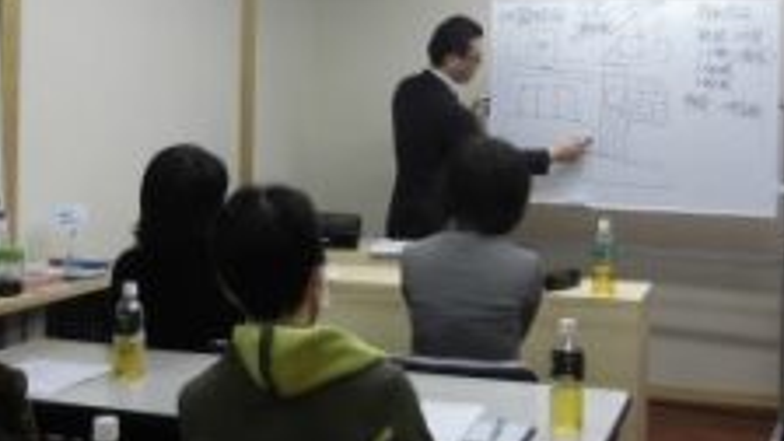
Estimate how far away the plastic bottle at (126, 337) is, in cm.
284.8
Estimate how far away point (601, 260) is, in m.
3.85
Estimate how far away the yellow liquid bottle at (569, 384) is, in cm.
262.4
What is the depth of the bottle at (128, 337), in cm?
284.8
